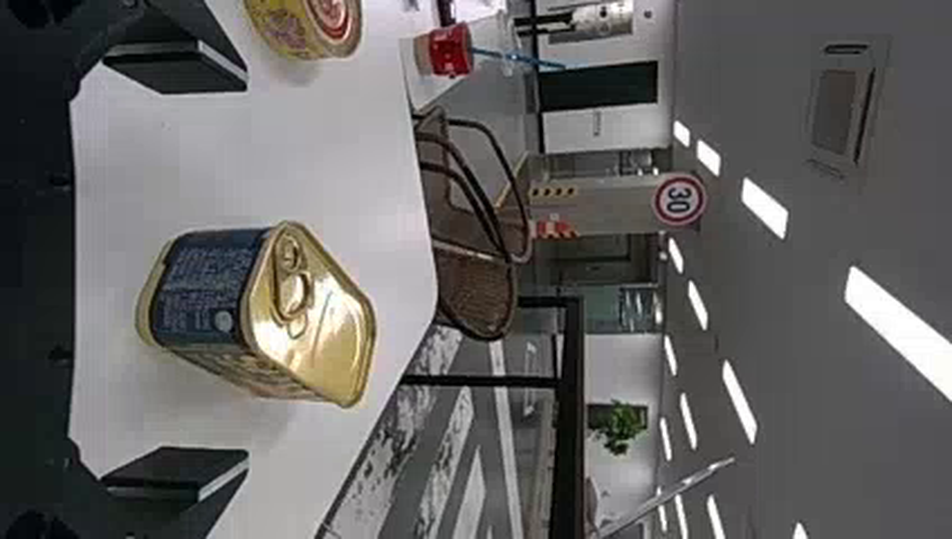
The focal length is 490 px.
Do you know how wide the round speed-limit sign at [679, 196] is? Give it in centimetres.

Something like 44.3 centimetres.

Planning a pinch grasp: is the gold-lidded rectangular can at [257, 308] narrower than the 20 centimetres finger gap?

yes

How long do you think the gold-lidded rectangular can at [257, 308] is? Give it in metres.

0.112 metres.

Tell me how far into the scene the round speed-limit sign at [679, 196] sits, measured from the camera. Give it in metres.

4.317 metres.

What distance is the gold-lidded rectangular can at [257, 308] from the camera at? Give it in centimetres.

17.7 centimetres from the camera.

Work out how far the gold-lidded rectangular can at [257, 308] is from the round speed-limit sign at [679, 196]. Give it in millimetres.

About 4571 millimetres.

